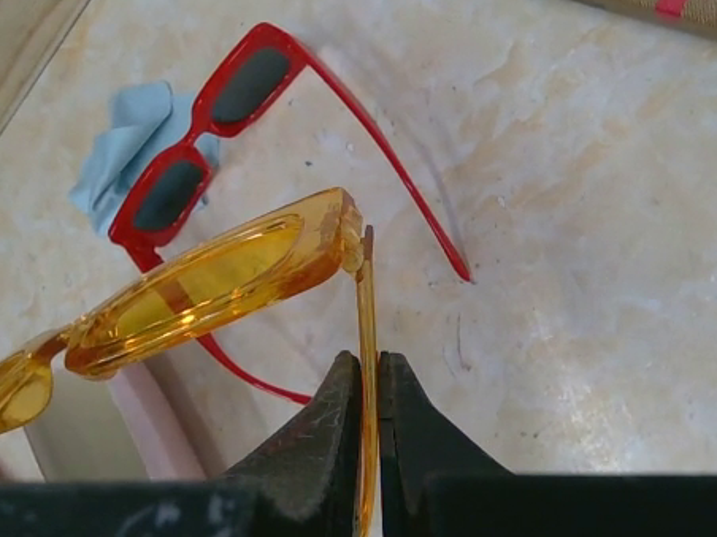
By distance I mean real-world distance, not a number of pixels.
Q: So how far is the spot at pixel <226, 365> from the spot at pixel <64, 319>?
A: ~5.4 inches
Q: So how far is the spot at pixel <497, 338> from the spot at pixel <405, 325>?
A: ~1.8 inches
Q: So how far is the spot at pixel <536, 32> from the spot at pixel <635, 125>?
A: ~2.4 inches
